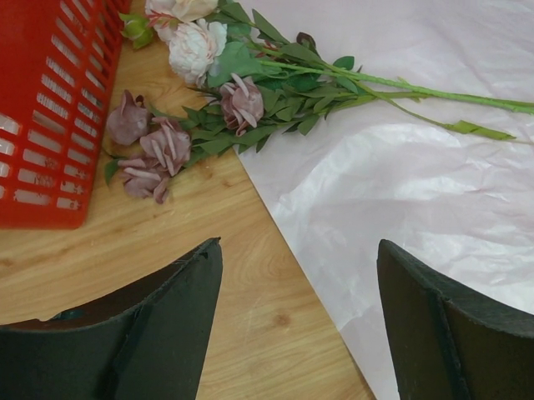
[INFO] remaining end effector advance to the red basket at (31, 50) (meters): 0.157
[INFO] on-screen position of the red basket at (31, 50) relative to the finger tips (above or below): above
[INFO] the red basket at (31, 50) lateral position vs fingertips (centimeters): 18.7 left
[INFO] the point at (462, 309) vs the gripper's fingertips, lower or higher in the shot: lower
